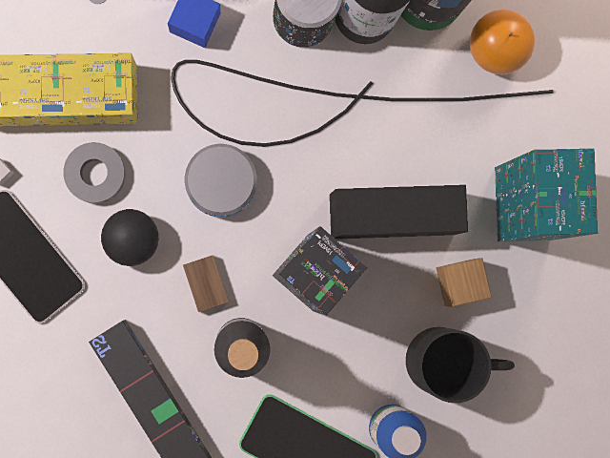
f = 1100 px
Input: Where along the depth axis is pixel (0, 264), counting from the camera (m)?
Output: Around 1.29 meters
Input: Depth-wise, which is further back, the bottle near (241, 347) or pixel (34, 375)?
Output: Pixel (34, 375)
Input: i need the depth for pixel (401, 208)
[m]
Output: Around 1.25 meters
